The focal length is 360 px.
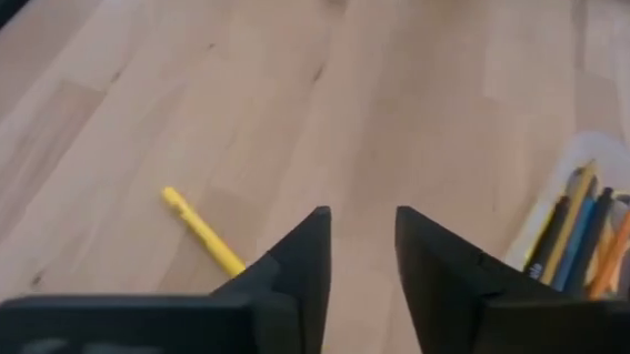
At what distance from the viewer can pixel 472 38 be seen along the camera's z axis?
0.346 meters

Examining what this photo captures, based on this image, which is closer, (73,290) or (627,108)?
(73,290)

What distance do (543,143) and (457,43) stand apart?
0.403ft

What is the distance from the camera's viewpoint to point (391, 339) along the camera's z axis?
0.225 meters

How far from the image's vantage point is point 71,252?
0.705 feet

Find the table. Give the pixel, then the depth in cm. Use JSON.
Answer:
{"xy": [363, 233], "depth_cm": 24.9}

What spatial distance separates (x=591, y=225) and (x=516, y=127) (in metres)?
0.100

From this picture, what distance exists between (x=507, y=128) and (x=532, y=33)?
13.6 cm

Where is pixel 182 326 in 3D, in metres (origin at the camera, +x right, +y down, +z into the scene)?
(-0.012, 0.014, 0.034)

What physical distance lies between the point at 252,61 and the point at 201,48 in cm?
4.1

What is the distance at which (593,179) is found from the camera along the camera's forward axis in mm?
281

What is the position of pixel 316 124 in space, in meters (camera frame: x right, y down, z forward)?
(0.001, -0.040, 0.277)

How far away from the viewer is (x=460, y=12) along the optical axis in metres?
0.359

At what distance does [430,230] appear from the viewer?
9.0 cm

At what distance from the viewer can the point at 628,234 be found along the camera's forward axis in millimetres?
263

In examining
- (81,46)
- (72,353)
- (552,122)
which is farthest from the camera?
(552,122)

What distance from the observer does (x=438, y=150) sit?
0.942 feet

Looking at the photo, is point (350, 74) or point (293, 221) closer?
point (293, 221)
